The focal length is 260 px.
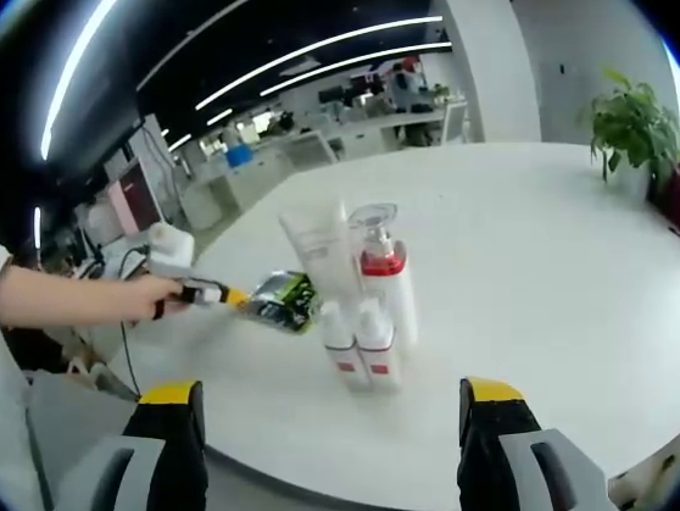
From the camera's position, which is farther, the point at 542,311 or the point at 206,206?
the point at 206,206

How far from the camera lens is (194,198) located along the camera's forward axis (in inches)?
124.53

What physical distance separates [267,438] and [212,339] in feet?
0.729

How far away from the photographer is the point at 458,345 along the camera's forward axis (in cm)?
25.6

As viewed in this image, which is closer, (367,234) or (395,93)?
(367,234)

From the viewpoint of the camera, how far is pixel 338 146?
7.973 ft

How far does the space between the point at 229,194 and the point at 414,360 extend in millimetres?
3451

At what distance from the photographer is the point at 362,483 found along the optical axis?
0.524ft

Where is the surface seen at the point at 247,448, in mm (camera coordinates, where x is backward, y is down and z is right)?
(-210, 209, -99)

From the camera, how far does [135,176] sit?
1.839ft

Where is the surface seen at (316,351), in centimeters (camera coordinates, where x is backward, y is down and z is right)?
(-31.1, 12.2, -3.0)

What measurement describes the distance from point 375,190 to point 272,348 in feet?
1.801

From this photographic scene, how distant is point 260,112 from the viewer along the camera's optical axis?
4.142 m

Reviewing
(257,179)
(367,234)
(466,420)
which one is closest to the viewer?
(466,420)

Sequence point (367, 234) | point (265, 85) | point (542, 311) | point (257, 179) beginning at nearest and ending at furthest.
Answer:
point (367, 234)
point (542, 311)
point (257, 179)
point (265, 85)

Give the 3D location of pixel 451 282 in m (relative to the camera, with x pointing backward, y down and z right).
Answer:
(-0.343, 0.037, 0.159)

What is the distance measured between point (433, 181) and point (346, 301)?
603 millimetres

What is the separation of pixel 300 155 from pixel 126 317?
7.007ft

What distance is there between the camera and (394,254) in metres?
0.211

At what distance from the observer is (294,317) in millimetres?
374

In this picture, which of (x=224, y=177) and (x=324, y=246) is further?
(x=224, y=177)

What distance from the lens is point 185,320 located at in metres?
0.460

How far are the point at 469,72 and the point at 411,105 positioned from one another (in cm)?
109.2
